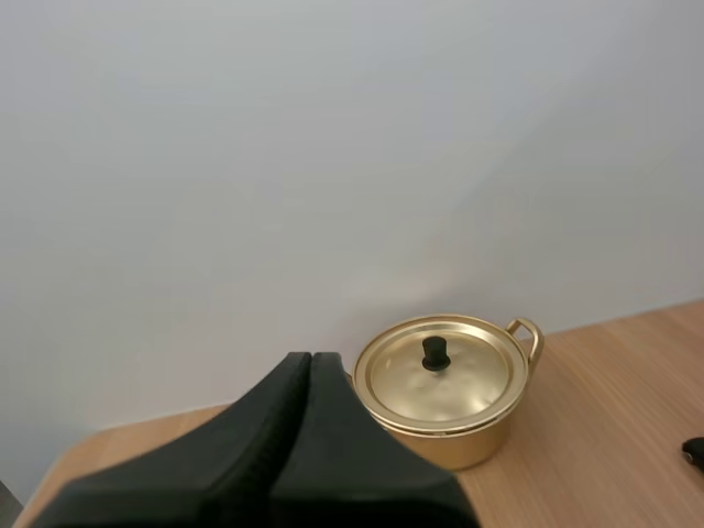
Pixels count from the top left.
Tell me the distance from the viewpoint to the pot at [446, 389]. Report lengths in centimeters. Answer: 38.9 centimeters
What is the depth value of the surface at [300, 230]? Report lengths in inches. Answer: 17.7 inches
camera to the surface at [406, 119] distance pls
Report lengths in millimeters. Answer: 414 millimeters
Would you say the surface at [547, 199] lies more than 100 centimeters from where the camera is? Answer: no
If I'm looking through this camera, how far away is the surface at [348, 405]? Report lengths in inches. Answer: 3.4 inches
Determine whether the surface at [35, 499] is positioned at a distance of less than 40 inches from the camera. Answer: yes
